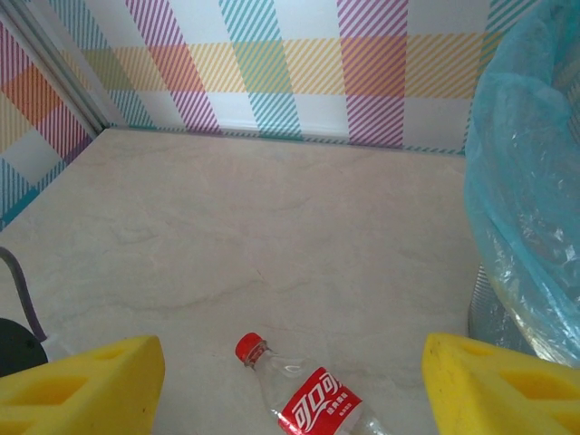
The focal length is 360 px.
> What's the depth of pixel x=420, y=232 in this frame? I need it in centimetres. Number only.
45.2
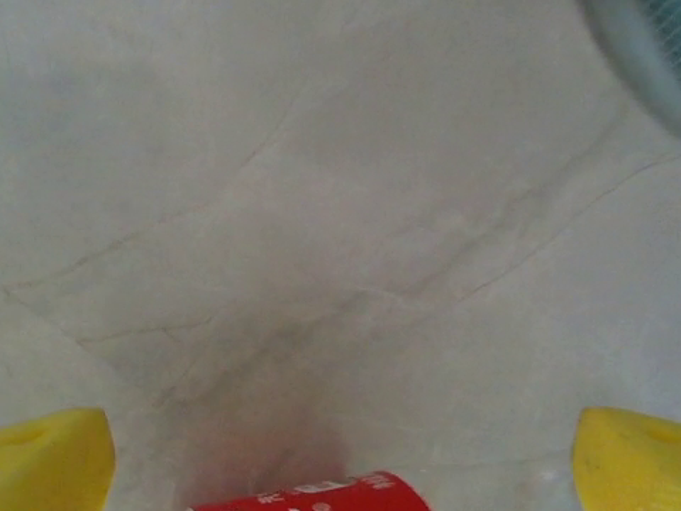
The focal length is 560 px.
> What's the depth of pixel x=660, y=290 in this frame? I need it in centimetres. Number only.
18.8
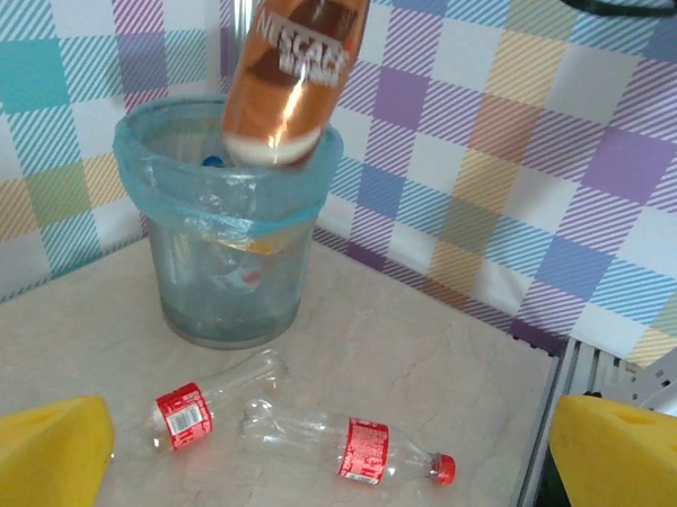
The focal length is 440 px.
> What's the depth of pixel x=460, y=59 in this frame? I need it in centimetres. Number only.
66.6
